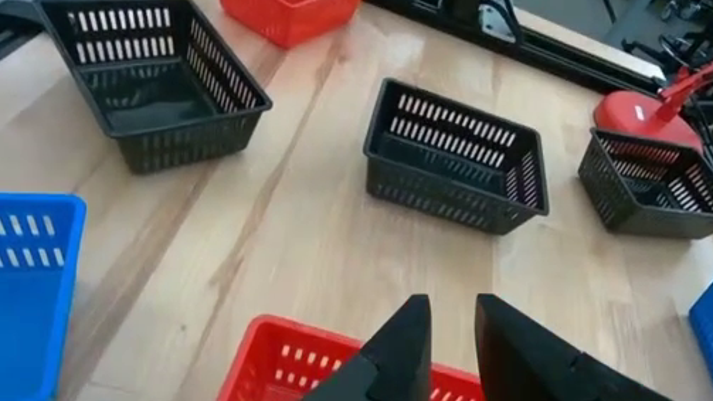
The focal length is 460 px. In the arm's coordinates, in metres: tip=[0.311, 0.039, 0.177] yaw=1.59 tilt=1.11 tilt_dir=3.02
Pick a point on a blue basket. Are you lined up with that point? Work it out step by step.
Blue basket: at (16, 230)
Spot straight below the gripper: below the picture
Error right in the picture ≈ -0.186 m
Error up in the picture ≈ 0.103 m
Picture right, in the arm's axes = (cos(yaw), sin(yaw)) = (cos(1.59), sin(1.59)) = (-0.019, 1.000)
Picture up, in the arm's axes = (-sin(yaw), cos(yaw)) = (-1.000, -0.019)
Move = error right × picture right + error up × picture up = -0.186 × (-0.019, 1.000) + 0.103 × (-1.000, -0.019) = (-0.099, -0.188) m
New position = tip + move = (0.311, 0.039) + (-0.099, -0.188) = (0.212, -0.149) m
Length of the move = √((-0.099)² + (-0.188)²) = 0.212 m
Lined up (within 0.02 m)? 0.212 ≥ 0.02, so no
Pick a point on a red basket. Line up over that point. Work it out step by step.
Red basket: at (289, 6)
Spot straight below the gripper: below the picture
Error right in the picture ≈ -0.096 m
Error up in the picture ≈ 0.390 m
Picture right, in the arm's axes = (cos(yaw), sin(yaw)) = (cos(1.59), sin(1.59)) = (-0.019, 1.000)
Picture up, in the arm's axes = (-sin(yaw), cos(yaw)) = (-1.000, -0.019)
Move = error right × picture right + error up × picture up = -0.096 × (-0.019, 1.000) + 0.390 × (-1.000, -0.019) = (-0.388, -0.103) m
New position = tip + move = (0.311, 0.039) + (-0.388, -0.103) = (-0.077, -0.064) m
Length of the move = √((-0.388)² + (-0.103)²) = 0.401 m
Lined up before moving (within 0.02 m)? 0.401 ≥ 0.02, so no
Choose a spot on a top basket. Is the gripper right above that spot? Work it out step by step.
Top basket: at (176, 98)
Spot straight below the gripper: below the picture
Error right in the picture ≈ -0.167 m
Error up in the picture ≈ 0.282 m
Picture right, in the arm's axes = (cos(yaw), sin(yaw)) = (cos(1.59), sin(1.59)) = (-0.019, 1.000)
Picture up, in the arm's axes = (-sin(yaw), cos(yaw)) = (-1.000, -0.019)
Move = error right × picture right + error up × picture up = -0.167 × (-0.019, 1.000) + 0.282 × (-1.000, -0.019) = (-0.279, -0.172) m
New position = tip + move = (0.311, 0.039) + (-0.279, -0.172) = (0.032, -0.133) m
Length of the move = √((-0.279)² + (-0.172)²) = 0.328 m
Lined up (within 0.02 m)? 0.328 ≥ 0.02, so no
